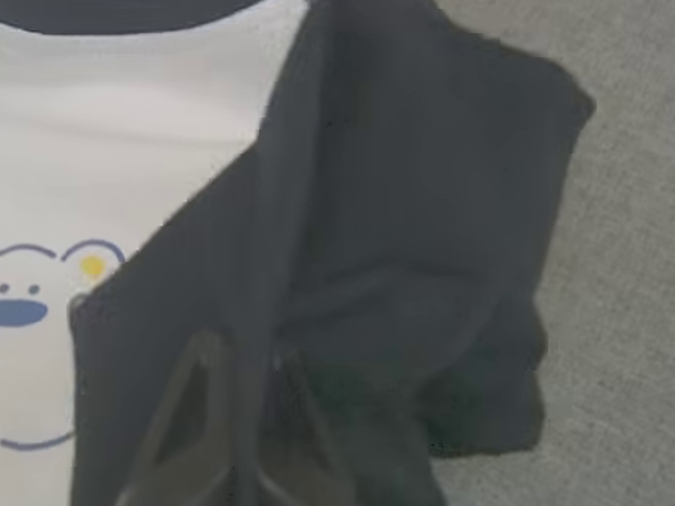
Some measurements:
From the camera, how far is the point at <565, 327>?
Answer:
Around 18.1 cm
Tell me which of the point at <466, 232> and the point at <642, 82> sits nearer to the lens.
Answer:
The point at <466, 232>
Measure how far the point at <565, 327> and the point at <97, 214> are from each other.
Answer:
Around 11.8 cm
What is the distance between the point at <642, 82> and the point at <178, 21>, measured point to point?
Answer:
Around 12.7 cm
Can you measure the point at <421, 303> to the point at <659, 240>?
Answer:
Around 7.2 cm
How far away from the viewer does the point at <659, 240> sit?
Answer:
Around 19.3 cm
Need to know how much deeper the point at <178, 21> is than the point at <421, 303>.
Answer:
Around 4.8 cm
